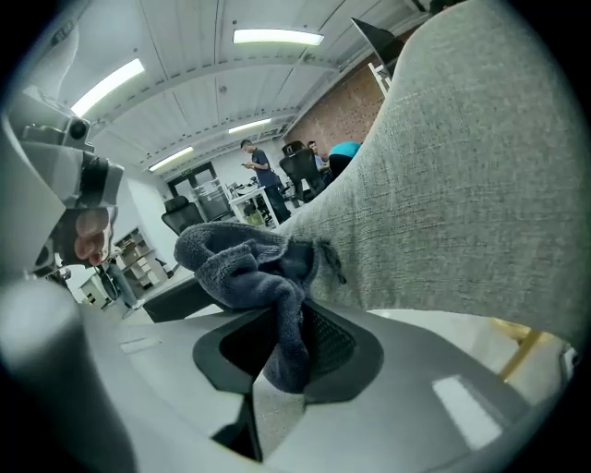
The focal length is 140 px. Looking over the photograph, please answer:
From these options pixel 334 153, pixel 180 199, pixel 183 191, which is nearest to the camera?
pixel 180 199

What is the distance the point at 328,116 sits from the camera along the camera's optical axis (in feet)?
9.033

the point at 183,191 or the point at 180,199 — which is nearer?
the point at 180,199

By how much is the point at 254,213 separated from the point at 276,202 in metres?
1.168

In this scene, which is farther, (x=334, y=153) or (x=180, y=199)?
(x=334, y=153)

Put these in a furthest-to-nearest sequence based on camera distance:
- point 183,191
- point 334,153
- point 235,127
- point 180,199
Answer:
point 183,191, point 235,127, point 334,153, point 180,199

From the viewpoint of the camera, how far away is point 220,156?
4337mm

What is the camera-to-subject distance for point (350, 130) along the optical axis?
2506 millimetres

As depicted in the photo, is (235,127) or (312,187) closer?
(312,187)

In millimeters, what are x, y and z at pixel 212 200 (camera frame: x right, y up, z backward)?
(-2996, 1276, -4645)

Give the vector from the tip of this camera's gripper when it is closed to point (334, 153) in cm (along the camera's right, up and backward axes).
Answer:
(62.4, 129.1, -181.7)

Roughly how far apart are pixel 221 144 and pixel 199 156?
98.6cm

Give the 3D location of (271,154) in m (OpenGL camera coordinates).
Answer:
(-0.896, 3.071, -4.906)

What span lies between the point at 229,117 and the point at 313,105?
7.127ft

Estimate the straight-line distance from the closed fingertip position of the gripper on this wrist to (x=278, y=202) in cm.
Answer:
222.9

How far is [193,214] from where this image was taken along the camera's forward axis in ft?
5.481

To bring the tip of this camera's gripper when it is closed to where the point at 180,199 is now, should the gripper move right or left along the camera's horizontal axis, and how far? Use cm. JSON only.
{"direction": "left", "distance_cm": 154.5}

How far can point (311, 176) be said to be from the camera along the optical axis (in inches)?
68.54

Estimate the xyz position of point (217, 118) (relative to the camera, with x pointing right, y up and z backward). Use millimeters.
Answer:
(-1809, 2732, -2477)

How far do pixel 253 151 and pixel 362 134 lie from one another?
2.193 meters

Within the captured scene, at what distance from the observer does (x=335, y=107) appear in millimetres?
2434

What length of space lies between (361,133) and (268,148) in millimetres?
3646

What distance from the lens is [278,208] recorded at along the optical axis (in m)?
2.279

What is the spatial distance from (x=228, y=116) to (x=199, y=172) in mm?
2535

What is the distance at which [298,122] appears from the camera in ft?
12.307

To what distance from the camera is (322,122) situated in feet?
9.838
